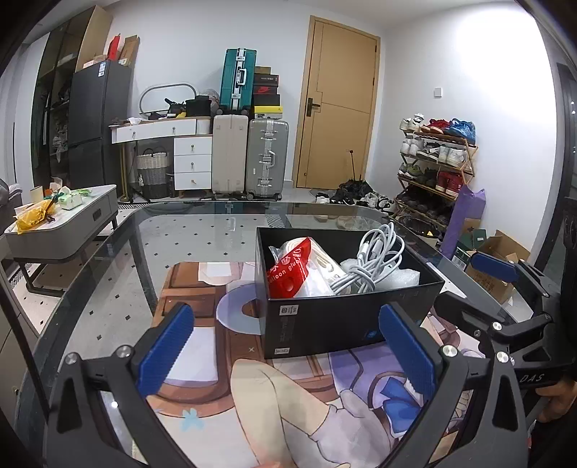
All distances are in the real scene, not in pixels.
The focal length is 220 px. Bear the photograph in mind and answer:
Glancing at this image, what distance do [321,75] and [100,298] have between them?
262.6cm

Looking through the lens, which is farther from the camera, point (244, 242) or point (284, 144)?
point (284, 144)

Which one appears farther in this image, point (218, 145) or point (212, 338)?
point (218, 145)

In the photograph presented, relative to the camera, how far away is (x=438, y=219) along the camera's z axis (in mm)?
1334

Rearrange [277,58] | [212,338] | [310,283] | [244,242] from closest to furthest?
[310,283], [212,338], [244,242], [277,58]

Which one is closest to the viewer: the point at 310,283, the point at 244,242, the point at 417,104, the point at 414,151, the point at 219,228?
the point at 310,283

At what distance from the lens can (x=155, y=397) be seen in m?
0.12

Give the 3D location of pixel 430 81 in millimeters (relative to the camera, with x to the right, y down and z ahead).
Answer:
(1352, -1492, 1346)

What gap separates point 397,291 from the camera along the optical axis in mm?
163

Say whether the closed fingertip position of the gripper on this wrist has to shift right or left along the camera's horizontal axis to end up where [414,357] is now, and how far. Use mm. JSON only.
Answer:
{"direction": "right", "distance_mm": 51}

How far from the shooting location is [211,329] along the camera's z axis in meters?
0.20

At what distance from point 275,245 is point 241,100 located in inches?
72.01

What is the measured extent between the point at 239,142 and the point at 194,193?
2.059ft

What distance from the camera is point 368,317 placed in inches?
6.73

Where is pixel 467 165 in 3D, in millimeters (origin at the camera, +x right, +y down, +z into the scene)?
(1285, -528, 1114)

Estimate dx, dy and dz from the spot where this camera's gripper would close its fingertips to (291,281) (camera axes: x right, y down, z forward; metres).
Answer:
(0.004, -0.002, 0.042)

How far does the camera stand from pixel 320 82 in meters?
1.97

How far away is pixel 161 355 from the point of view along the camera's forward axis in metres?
0.07

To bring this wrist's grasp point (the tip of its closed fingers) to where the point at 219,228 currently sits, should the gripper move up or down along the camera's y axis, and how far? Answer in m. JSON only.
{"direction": "up", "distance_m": 0.059}

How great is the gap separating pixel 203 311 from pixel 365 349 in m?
0.17

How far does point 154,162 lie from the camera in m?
1.65

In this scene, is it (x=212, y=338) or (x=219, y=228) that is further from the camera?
(x=219, y=228)

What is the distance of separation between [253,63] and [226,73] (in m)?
0.25

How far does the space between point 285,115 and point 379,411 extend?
8.099ft

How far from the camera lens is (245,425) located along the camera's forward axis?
4.57 inches

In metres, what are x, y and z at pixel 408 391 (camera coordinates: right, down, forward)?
(0.111, 0.139, 0.143)

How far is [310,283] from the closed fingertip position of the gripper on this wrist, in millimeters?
40
